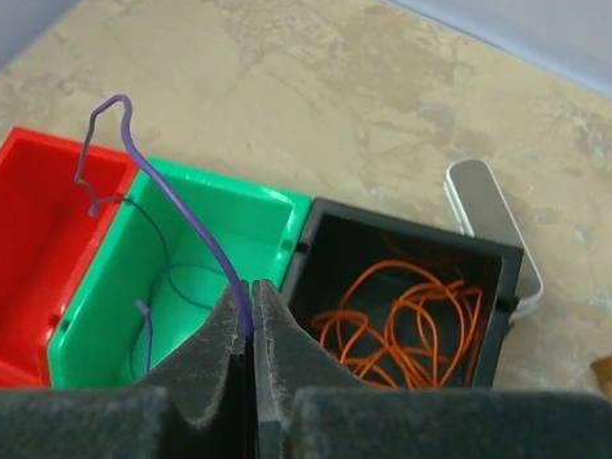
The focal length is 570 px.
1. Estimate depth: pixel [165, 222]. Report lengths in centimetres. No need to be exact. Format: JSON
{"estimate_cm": 40}
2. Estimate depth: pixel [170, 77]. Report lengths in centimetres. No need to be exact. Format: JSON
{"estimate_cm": 51}
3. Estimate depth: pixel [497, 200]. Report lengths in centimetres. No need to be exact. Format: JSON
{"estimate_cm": 37}
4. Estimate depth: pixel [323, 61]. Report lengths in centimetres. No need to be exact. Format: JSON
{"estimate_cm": 49}
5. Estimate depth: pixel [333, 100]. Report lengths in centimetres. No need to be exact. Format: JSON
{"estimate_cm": 47}
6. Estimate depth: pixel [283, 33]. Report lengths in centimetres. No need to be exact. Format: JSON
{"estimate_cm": 51}
